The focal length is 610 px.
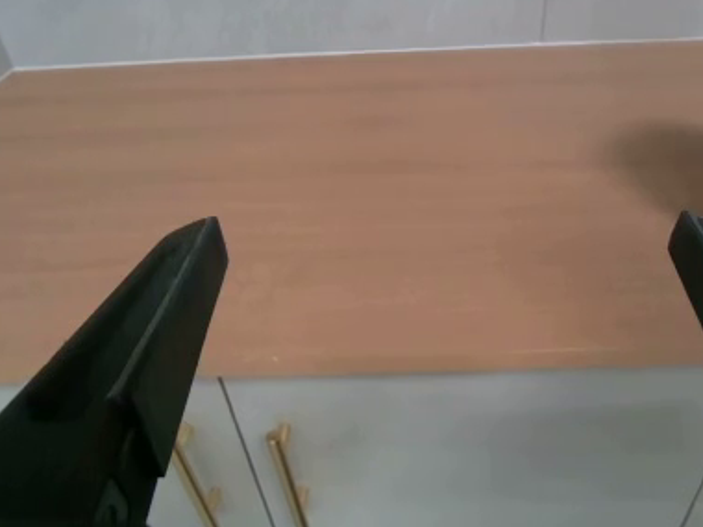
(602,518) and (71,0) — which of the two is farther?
(71,0)

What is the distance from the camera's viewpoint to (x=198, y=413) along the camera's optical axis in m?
0.48

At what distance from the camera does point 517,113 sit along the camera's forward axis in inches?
26.65

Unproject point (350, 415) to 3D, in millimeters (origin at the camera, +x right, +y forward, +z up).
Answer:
(0, 469, -118)

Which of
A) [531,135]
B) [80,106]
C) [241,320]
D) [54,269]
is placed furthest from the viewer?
[80,106]

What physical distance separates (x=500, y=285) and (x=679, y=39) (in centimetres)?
61.7

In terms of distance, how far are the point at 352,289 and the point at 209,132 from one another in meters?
0.33

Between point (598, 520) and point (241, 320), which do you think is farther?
point (598, 520)

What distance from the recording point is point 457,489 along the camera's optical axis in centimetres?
54.6

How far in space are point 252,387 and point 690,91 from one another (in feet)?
2.02

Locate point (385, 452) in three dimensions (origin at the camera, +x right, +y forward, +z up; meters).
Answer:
(0.029, 0.504, -0.158)

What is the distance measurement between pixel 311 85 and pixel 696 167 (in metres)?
0.47

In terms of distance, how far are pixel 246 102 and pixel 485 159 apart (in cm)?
32.4

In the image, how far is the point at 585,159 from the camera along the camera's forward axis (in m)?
0.58

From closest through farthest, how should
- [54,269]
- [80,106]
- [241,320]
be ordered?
[241,320] < [54,269] < [80,106]

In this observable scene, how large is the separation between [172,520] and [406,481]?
0.24 metres

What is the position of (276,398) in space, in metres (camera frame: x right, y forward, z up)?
(-0.055, 0.458, -0.101)

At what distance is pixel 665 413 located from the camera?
45.2 cm

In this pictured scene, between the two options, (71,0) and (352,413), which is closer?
(352,413)

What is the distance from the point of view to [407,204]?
548 millimetres

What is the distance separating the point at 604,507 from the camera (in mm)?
560

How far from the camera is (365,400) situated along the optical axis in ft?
1.49

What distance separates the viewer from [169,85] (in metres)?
0.82
